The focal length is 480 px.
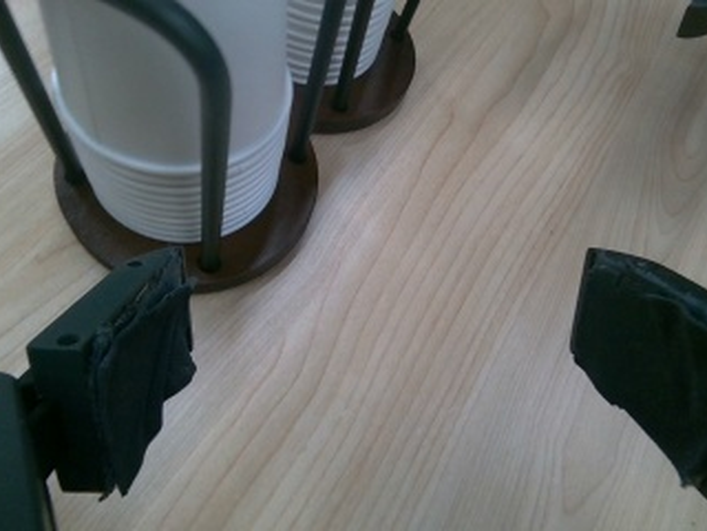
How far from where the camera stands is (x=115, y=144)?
0.136 meters

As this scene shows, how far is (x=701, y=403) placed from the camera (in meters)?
0.070

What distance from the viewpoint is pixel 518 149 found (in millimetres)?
264

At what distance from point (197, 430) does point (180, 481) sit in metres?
0.017

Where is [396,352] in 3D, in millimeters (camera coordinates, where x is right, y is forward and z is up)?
(18, 200, -36)

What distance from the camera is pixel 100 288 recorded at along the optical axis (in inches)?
2.99

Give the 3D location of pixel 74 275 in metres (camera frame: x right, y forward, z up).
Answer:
(-0.109, 0.182, -0.004)

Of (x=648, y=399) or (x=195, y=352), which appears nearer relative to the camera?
(x=648, y=399)

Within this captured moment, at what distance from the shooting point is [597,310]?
86mm

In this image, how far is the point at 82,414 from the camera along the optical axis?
0.063m

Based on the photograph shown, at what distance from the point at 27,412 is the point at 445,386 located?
0.533 ft

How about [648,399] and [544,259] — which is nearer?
[648,399]

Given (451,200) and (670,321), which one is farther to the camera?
(451,200)

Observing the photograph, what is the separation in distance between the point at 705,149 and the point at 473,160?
16.1cm

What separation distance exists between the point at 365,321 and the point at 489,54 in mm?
191

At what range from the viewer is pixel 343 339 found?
19.6cm

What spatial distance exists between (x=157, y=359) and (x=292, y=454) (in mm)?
108

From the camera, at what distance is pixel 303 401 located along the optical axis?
0.183 meters

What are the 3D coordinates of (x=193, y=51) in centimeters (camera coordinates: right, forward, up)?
(-2.9, 8.4, 3.8)

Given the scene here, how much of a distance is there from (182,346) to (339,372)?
0.356ft

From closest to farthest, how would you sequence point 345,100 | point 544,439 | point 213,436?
1. point 213,436
2. point 544,439
3. point 345,100

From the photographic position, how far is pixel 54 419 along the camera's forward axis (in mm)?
62

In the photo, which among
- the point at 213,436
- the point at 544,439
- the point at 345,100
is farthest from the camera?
the point at 345,100
